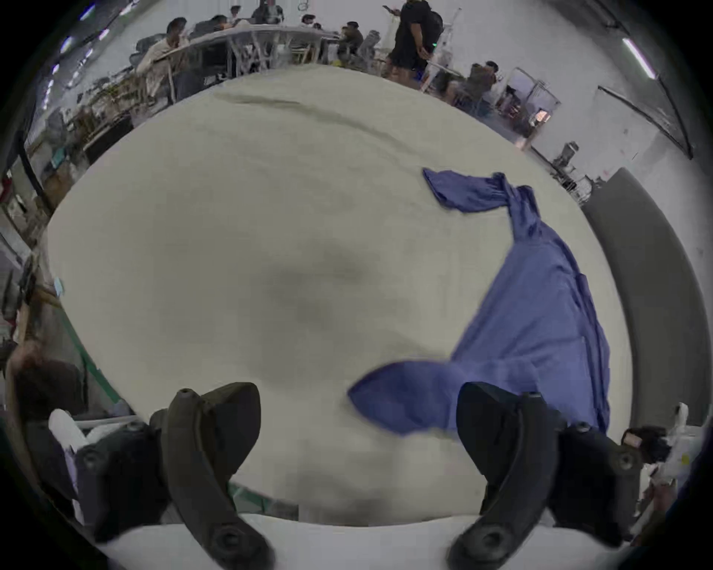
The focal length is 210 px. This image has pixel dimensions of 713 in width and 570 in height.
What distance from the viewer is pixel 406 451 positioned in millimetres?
134

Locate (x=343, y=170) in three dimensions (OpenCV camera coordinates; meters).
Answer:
(-0.018, -0.153, 0.255)

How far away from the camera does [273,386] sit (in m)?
0.137

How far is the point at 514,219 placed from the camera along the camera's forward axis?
1.048 ft

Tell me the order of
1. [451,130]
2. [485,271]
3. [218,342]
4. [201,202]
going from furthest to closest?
[451,130], [485,271], [201,202], [218,342]

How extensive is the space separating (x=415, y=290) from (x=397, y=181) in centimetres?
16.9

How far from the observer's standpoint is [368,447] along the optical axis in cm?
13.4

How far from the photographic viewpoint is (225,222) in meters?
0.185

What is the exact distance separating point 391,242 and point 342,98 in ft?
1.619

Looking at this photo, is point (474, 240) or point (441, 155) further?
point (441, 155)

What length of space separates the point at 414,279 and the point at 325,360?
0.372 feet

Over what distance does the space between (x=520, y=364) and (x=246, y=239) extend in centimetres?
32.0

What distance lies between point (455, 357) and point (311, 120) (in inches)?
17.41

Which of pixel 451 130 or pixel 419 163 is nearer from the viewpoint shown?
pixel 419 163

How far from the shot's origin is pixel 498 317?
205 millimetres

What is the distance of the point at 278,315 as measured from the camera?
16.0 centimetres

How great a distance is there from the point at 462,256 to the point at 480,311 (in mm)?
70

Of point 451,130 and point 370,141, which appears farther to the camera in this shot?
point 451,130

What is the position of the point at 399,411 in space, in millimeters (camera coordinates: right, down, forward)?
(34, 100, 147)

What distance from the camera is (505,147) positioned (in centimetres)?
65.2

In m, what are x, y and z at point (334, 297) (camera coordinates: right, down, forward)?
(-0.019, 0.010, 0.178)

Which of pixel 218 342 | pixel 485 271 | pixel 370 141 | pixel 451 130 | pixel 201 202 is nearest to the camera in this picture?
pixel 218 342

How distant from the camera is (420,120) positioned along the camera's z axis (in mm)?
455
